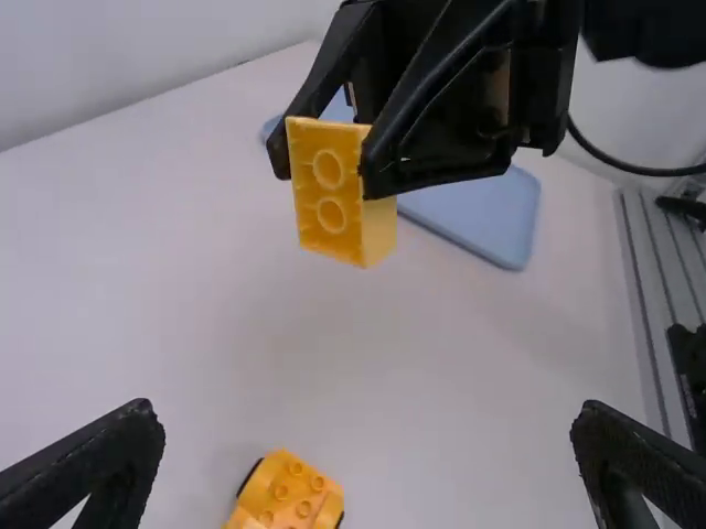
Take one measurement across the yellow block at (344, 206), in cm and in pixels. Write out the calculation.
Real span ≈ 4.3 cm
Opposite edges: (335, 123), (351, 263)
Span in pixels = √((351 - 335)² + (263 - 123)²) = 141 px
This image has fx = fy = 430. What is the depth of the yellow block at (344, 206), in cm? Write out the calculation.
Depth = focal length · real span / span in pixels = 430 · 4.3 / 141 = 13.1 cm
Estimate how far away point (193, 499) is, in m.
0.25
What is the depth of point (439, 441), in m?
0.33
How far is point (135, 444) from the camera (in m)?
0.09
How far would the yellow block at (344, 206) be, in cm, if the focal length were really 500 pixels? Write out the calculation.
Depth = focal length · real span / span in pixels = 500 · 4.3 / 141 = 15.2 cm
